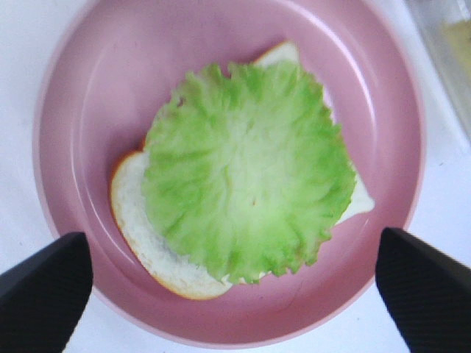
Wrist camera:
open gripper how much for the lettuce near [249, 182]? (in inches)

4.5 in.

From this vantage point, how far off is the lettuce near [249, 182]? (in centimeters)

19.8 cm.

